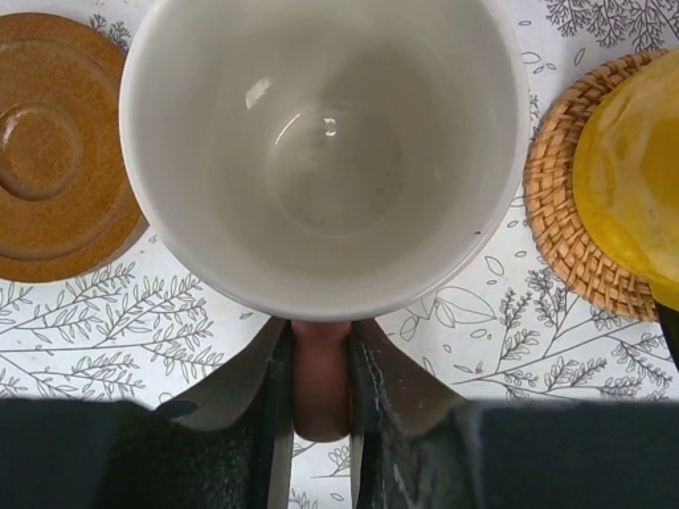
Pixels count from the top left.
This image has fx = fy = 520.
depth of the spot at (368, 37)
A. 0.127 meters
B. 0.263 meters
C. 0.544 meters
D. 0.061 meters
A. 0.127 meters
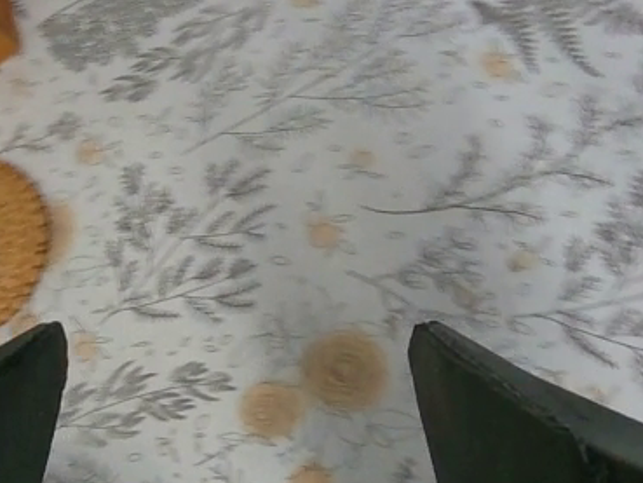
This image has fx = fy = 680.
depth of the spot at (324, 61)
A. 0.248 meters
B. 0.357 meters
B. 0.357 meters
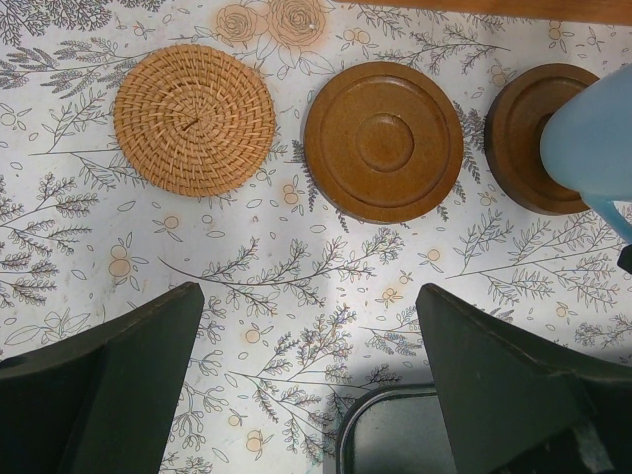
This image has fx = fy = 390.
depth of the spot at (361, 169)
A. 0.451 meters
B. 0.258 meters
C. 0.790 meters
B. 0.258 meters
